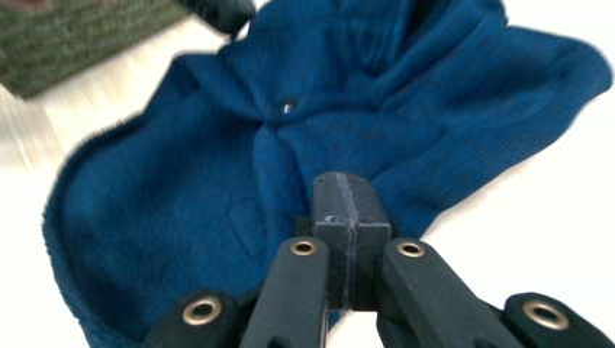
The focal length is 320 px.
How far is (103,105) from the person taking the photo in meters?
0.26

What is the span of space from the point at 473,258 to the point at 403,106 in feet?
0.32

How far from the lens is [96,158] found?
193mm

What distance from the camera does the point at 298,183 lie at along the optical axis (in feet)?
0.58

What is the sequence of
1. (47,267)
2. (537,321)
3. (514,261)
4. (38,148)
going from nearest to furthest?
1. (537,321)
2. (514,261)
3. (47,267)
4. (38,148)

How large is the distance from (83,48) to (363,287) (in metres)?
0.31

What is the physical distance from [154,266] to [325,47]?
0.570 feet

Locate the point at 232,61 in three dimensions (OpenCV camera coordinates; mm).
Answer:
(-51, -77, 215)

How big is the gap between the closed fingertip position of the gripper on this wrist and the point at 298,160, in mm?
75

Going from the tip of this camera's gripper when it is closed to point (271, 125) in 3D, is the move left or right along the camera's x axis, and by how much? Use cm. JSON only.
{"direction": "left", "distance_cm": 3.1}

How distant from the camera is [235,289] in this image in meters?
0.16

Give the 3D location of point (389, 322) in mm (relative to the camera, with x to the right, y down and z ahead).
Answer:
(18, 33, 70)

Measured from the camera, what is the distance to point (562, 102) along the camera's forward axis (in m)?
0.17

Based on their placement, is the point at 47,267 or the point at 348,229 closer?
the point at 348,229

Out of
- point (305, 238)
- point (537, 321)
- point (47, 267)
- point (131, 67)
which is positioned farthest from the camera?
point (131, 67)

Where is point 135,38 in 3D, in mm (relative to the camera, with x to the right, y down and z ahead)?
(-158, -125, 289)

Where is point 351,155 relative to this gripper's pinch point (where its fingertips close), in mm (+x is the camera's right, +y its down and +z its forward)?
(17, -17, 73)

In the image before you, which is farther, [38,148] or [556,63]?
[38,148]

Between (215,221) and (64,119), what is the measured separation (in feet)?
0.57

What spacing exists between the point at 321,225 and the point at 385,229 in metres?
0.02

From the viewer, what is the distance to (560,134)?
0.16 meters

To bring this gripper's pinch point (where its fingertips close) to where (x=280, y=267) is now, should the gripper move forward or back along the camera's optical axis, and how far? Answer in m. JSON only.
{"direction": "back", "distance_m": 0.047}

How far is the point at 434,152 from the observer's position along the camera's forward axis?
6.50 inches

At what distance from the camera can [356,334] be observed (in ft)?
0.47

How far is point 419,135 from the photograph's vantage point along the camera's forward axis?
0.580 ft

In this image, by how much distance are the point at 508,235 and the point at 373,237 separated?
0.12 meters

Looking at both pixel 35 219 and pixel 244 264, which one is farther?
pixel 35 219
